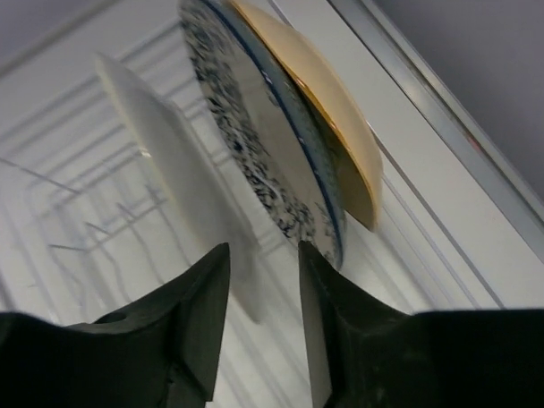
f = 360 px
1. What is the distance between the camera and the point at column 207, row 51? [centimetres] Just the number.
26.9
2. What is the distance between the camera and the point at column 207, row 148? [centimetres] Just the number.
38.8
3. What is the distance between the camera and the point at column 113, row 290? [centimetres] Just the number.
37.0
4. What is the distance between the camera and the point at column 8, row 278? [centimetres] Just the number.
38.2
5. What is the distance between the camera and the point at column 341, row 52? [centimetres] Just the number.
39.5
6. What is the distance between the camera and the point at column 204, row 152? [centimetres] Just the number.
38.7
